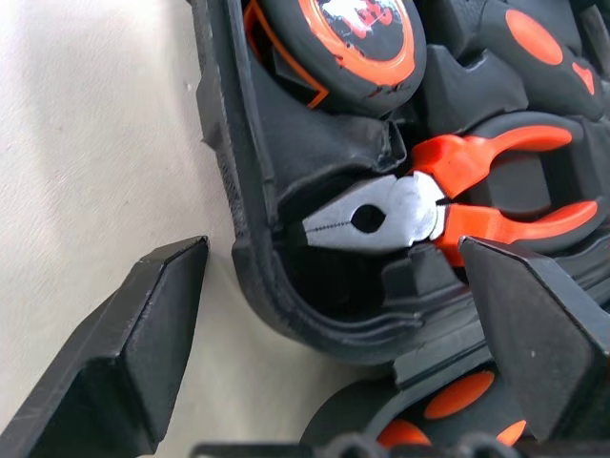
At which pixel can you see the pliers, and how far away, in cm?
[448, 196], 11.5 cm

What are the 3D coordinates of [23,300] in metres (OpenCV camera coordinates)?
(-0.065, 0.017, 0.086)

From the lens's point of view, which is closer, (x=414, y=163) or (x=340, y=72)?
(x=340, y=72)

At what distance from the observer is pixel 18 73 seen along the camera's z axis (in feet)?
0.308

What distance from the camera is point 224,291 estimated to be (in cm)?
10.7

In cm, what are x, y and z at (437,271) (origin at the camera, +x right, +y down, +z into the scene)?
(3.8, 1.2, 10.8)

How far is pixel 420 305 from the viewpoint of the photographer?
0.103 metres

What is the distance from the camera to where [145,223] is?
10.2 centimetres

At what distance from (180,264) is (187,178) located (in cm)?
3.6

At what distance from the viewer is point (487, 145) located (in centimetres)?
12.0

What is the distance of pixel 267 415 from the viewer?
0.108 metres

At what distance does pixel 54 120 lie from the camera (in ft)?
0.315

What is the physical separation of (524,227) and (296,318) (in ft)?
0.289

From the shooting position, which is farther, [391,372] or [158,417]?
[391,372]

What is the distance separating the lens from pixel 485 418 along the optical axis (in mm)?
109

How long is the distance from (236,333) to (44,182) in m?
0.063

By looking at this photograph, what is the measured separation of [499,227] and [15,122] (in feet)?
0.454
